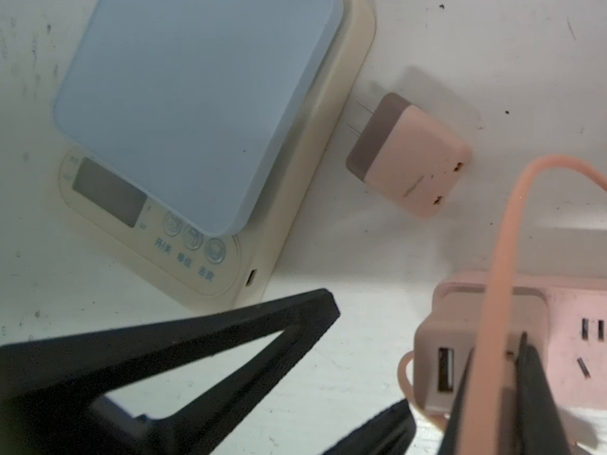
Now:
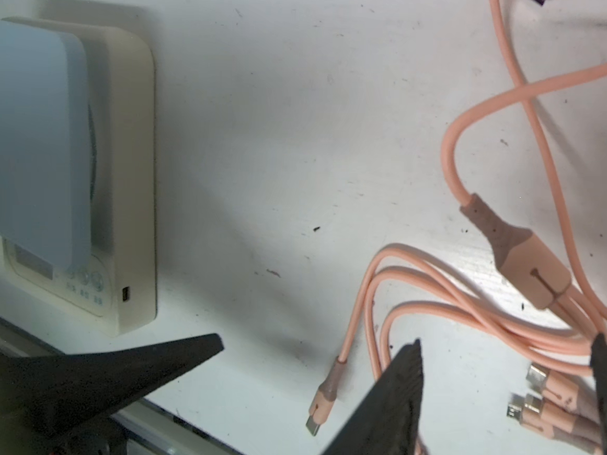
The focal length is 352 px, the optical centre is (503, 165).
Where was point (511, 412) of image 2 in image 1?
out of view
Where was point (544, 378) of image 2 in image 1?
out of view
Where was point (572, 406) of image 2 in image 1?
out of view
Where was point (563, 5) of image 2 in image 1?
out of view
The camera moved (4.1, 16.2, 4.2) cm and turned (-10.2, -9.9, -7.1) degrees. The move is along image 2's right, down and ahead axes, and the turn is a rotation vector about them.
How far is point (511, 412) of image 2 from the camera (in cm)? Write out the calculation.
Match in image 1: out of view, so can't triangulate
Depth by eye ≈ 15.7 cm
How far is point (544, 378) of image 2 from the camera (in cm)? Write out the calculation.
Match in image 1: out of view, so can't triangulate
Depth by eye ≈ 15.0 cm
